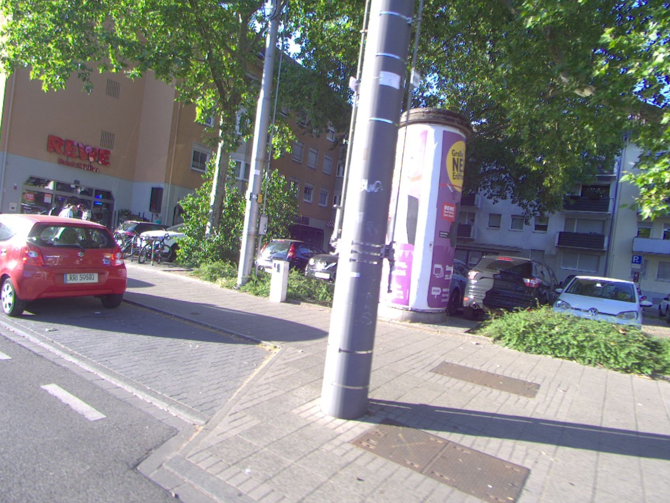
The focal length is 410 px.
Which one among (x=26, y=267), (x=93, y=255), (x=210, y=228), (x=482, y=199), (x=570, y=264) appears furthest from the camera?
(x=482, y=199)

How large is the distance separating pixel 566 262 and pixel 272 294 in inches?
1236

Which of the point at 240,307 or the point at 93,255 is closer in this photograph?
the point at 93,255

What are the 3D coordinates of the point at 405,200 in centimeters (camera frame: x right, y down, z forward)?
(141, -97, 813)

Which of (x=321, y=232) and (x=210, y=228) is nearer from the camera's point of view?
(x=210, y=228)

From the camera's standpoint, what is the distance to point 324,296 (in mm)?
9865

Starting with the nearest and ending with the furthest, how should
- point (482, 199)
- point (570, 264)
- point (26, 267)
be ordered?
point (26, 267) < point (570, 264) < point (482, 199)

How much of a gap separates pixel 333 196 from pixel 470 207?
12.5 meters

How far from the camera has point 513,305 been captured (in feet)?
29.2

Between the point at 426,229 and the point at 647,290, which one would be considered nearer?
the point at 426,229

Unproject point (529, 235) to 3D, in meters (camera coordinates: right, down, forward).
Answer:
(16.77, -1.31, 34.73)

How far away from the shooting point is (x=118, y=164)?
24.7 m

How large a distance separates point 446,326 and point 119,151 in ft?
76.1

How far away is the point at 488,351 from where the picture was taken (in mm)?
6605

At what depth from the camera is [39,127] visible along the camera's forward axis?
70.2 feet

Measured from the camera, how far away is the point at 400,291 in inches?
322

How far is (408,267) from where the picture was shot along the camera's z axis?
8041 millimetres

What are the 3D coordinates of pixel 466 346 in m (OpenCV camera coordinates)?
(2.18, 1.52, 6.70)

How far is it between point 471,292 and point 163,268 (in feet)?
30.3

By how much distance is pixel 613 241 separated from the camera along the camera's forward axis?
103 ft

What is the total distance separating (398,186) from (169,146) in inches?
907

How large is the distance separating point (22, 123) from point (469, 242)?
107 feet

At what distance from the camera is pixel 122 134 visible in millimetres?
24675
